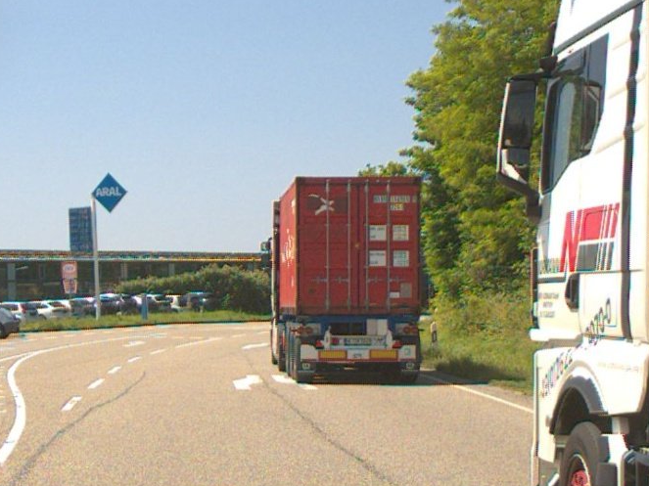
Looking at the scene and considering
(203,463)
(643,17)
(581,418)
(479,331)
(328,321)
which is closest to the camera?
(643,17)

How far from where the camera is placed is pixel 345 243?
99.9 ft

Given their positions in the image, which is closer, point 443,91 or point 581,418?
point 581,418

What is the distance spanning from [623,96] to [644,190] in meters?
1.27

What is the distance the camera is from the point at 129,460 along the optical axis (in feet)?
52.2

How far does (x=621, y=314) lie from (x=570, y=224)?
3.90 ft

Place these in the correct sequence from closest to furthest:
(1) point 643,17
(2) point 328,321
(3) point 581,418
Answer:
(1) point 643,17, (3) point 581,418, (2) point 328,321

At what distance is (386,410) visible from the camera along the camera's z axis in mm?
24750

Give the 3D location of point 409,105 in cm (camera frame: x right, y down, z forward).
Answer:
(312, -489, 5960)

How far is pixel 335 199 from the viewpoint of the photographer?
30.5 meters

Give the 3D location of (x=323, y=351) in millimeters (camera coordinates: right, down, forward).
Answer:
(-20, 1976, 30324)

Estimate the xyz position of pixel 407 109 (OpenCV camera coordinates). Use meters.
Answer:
(3.06, -4.73, 59.62)

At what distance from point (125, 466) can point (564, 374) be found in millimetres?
7073

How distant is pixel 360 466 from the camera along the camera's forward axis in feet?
51.4

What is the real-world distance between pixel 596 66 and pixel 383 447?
10.0 metres

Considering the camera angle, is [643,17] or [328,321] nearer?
[643,17]

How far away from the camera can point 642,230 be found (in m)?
7.76

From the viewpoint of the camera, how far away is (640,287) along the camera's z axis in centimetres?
776

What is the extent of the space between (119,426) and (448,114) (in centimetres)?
4003

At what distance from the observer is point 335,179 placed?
1198 inches

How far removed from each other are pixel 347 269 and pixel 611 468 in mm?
22633

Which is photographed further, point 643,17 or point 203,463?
point 203,463

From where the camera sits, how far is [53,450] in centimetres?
1702
